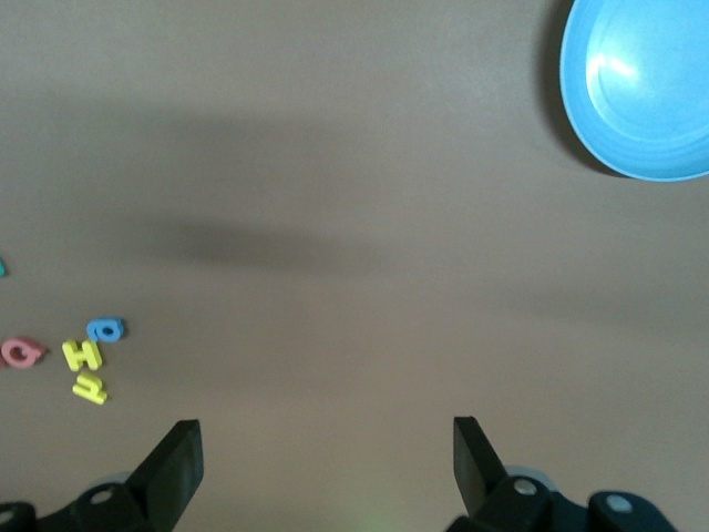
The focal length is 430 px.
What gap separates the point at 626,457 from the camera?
1.573 ft

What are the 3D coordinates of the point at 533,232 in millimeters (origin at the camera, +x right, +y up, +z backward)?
(159, 32, -385)

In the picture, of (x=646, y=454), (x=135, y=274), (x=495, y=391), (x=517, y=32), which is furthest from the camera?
(x=646, y=454)

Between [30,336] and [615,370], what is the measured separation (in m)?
0.598

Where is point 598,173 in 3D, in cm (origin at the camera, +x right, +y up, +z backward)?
(20.8, 8.1, -36.5)

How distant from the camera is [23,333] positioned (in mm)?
428

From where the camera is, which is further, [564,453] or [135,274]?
[564,453]

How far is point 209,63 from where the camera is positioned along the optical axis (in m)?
0.338

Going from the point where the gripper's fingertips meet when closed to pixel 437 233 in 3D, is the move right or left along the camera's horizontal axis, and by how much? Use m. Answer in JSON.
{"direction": "right", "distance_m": 0.083}

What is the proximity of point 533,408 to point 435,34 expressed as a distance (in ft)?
1.234

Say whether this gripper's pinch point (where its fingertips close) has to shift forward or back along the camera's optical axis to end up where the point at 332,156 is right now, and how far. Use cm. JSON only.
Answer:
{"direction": "forward", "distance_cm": 19.9}

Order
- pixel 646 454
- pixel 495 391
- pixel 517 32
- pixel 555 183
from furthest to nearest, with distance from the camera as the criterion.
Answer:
pixel 646 454, pixel 495 391, pixel 555 183, pixel 517 32

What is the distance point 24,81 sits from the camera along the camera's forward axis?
1.127 ft

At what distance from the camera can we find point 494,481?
4.42 inches

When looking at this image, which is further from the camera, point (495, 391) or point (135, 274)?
point (495, 391)

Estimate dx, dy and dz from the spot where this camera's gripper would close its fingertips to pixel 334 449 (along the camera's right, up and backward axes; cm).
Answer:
(-1.5, -14.4, -31.6)

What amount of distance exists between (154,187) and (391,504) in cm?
43.8

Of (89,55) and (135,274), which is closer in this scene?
(89,55)

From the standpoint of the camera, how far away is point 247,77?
1.117ft

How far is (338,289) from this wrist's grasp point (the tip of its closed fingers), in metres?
0.247

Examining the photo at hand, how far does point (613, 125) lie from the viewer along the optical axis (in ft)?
1.125

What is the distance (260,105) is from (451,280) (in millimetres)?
228

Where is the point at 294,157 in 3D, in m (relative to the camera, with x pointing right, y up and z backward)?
(-0.053, 0.093, -0.363)

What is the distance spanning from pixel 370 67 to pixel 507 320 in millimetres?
264

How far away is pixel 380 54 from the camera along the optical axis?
0.334 metres

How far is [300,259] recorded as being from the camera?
0.397 metres

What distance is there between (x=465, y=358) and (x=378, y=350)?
8.9cm
